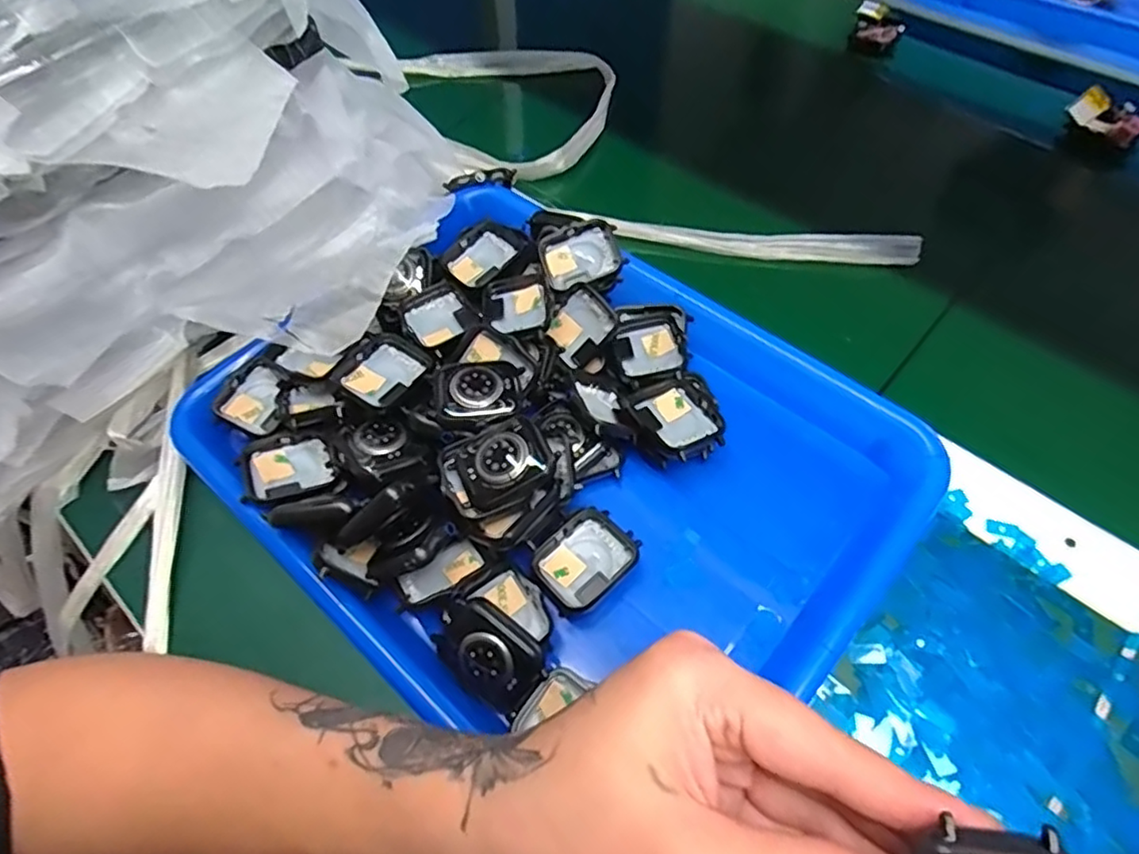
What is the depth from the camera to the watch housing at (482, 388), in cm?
31.5
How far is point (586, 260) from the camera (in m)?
0.348
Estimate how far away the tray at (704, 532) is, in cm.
32.2
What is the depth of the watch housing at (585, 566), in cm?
29.7
